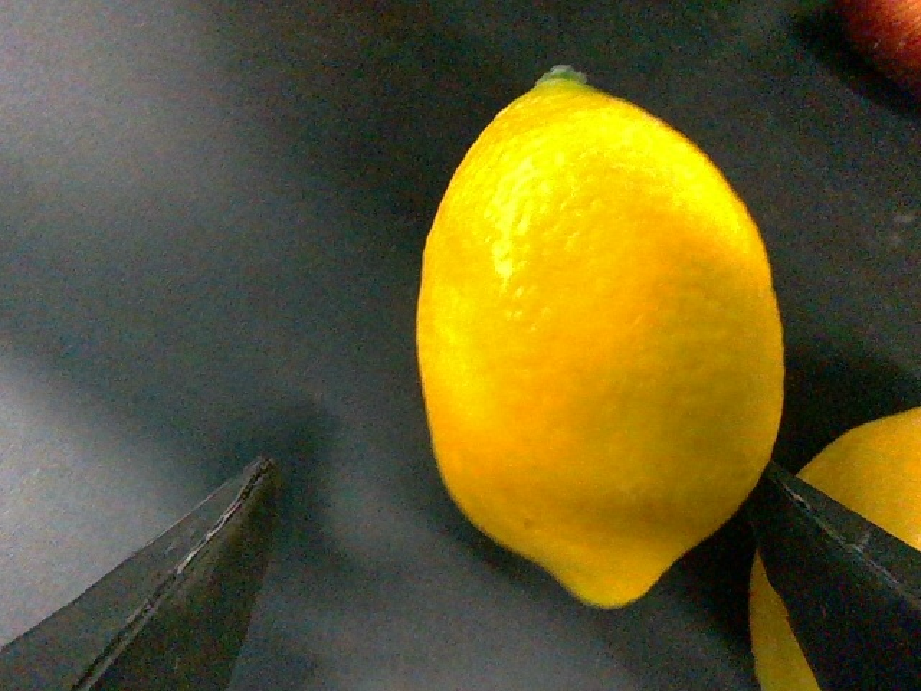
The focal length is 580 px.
**Question:** Should the TCP slide left or right to align with the lemon at pixel (x=868, y=471)?
**Answer:** Right.

**Question:** Is the longer yellow fruit at pixel (x=599, y=323) on the gripper's right or left side?
**Answer:** Right.

**Question:** In the end effector frame, what up/down move lines me up with the longer yellow fruit at pixel (x=599, y=323)?
**Answer:** 3.5 cm up.

